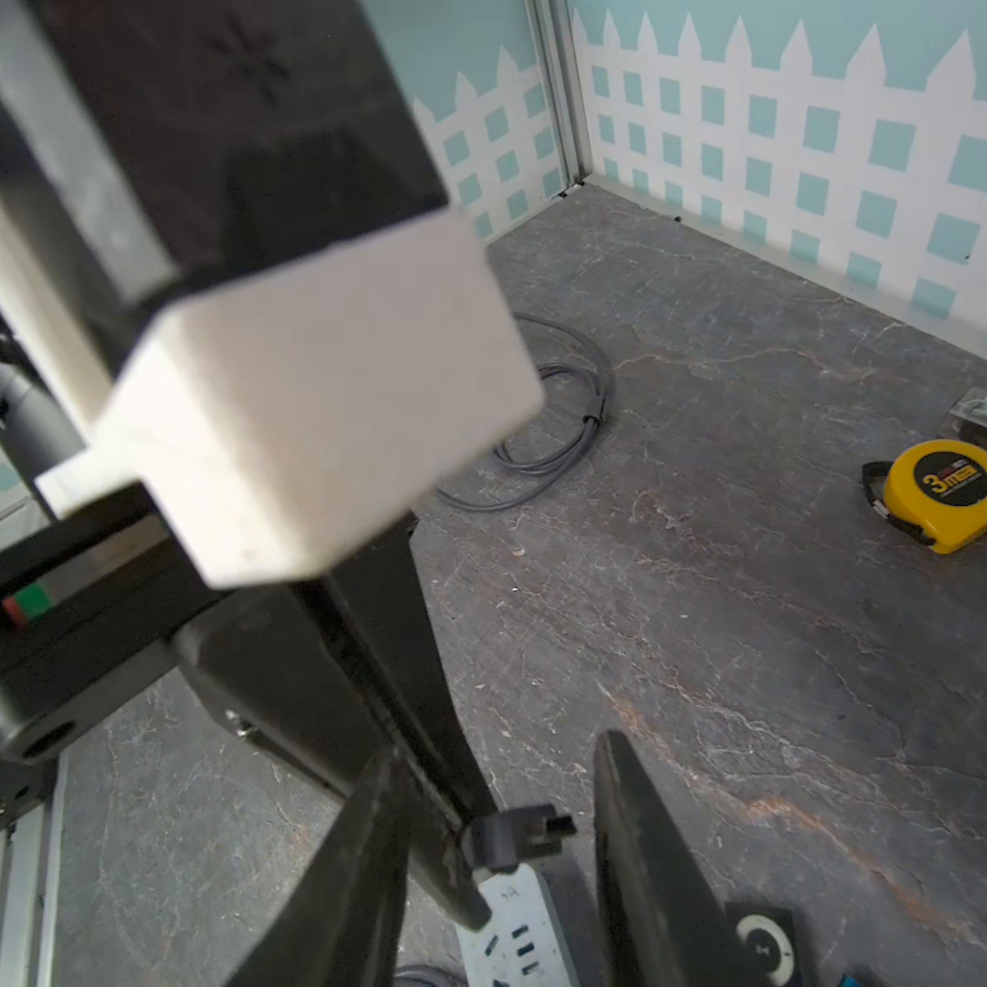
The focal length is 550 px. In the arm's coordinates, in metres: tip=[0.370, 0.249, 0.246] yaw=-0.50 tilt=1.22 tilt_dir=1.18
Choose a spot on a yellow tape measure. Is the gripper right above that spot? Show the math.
Yellow tape measure: pixel (955, 491)
Where the gripper would land: (494, 793)
Gap right in the image ~ 0.211 m
Gap up in the image ~ 0.178 m
Image right, in the arm's axes = (cos(yaw), sin(yaw)) = (cos(-0.50), sin(-0.50)) = (0.878, -0.479)
Image up, in the arm's axes = (-sin(yaw), cos(yaw)) = (0.479, 0.878)
Move = gap right * image right + gap up * image up = 0.211 * (0.878, -0.479) + 0.178 * (0.479, 0.878) = (0.271, 0.055) m
New position = tip + move = (0.370, 0.249) + (0.271, 0.055) = (0.641, 0.304) m
Distance to move = sqrt(0.271**2 + 0.055**2) = 0.277 m
Lined up (within 0.02 m)? 0.277 >= 0.02, so no
